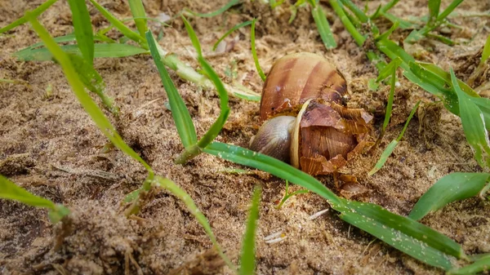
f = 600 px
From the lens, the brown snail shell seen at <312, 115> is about 0.182 meters away.
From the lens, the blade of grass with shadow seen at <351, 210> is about 0.173 meters away.
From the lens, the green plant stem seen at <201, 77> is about 0.214 meters away.
